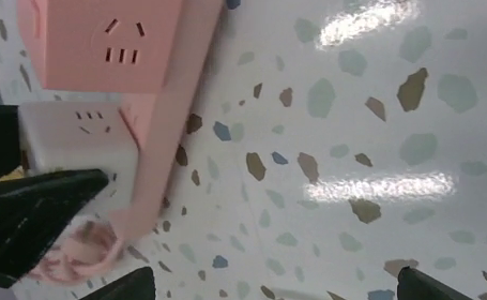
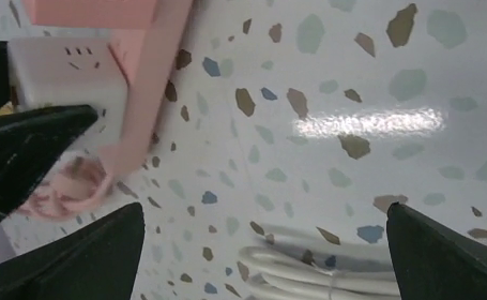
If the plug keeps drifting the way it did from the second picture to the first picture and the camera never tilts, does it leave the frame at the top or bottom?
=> bottom
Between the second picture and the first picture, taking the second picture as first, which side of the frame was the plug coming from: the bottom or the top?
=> the top
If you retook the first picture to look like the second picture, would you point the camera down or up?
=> down
